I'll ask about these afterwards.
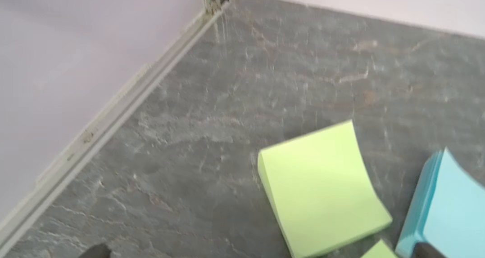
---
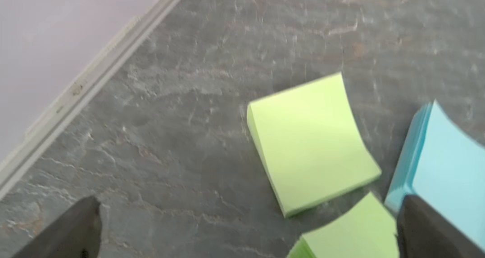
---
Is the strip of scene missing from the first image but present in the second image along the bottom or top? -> bottom
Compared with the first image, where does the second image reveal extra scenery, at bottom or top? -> bottom
